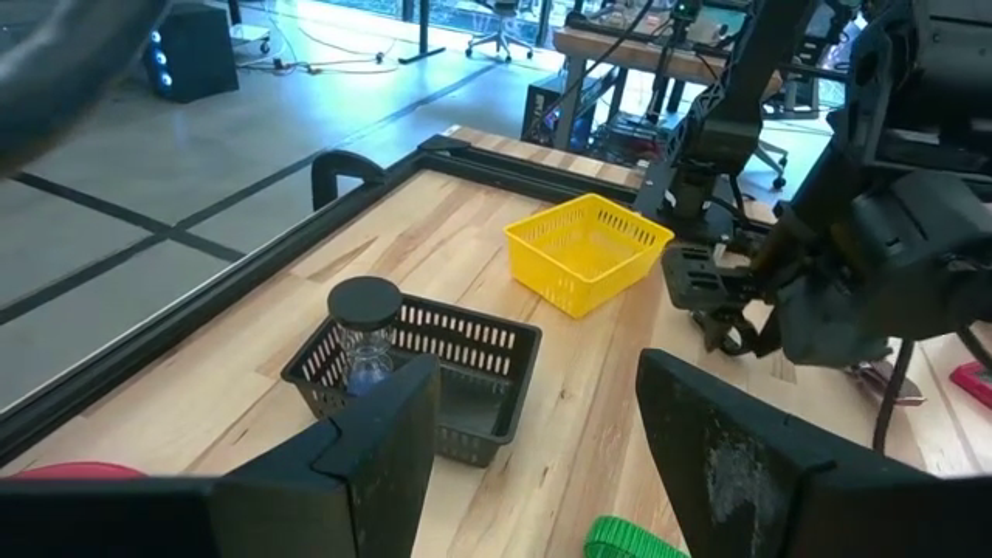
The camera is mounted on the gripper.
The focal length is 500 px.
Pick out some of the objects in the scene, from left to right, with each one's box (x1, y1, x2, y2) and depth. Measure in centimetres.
- wooden workbench: [2, 129, 992, 558], 36.4 cm
- black computer tower: [143, 3, 239, 102], 307.5 cm
- black plastic basket: [282, 294, 541, 467], 40.5 cm
- clear jar with black lid: [327, 276, 401, 397], 30.8 cm
- yellow plastic basket: [505, 194, 674, 318], 58.2 cm
- black computer tower: [521, 68, 618, 152], 247.5 cm
- wooden workbench: [553, 20, 783, 95], 178.2 cm

